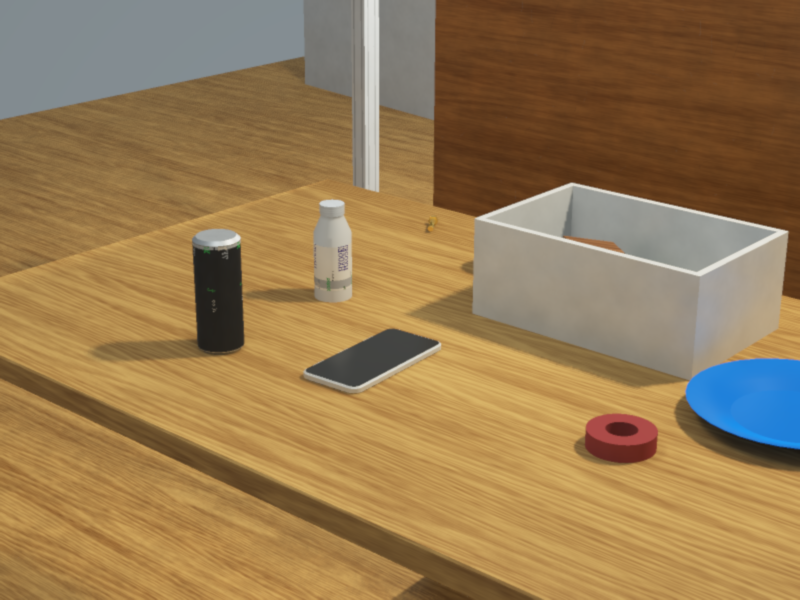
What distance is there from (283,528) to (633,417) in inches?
64.36

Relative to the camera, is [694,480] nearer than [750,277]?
Yes

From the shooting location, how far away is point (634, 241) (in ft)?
5.774

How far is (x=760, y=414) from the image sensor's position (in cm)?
144.1

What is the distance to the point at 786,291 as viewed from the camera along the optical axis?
2080mm

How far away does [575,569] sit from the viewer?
3.847 ft

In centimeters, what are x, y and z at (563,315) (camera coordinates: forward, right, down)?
(162.0, 18.7, 1.8)

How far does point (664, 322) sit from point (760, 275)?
147mm

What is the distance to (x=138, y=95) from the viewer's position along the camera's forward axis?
6.653 m

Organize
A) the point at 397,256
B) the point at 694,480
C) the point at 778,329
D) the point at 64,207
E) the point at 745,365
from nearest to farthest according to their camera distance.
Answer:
the point at 694,480
the point at 745,365
the point at 778,329
the point at 397,256
the point at 64,207

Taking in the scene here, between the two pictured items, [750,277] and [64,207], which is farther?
[64,207]

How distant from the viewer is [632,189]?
87.01 inches

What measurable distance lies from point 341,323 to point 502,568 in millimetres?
564

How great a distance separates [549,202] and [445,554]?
2.229 feet

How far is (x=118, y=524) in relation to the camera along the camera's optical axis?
9.637 feet

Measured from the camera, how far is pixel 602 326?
5.208ft

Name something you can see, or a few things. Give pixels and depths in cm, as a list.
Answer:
- bottle (332, 254): 172.3 cm

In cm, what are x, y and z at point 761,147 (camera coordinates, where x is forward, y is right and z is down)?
(204.4, 52.1, -22.0)
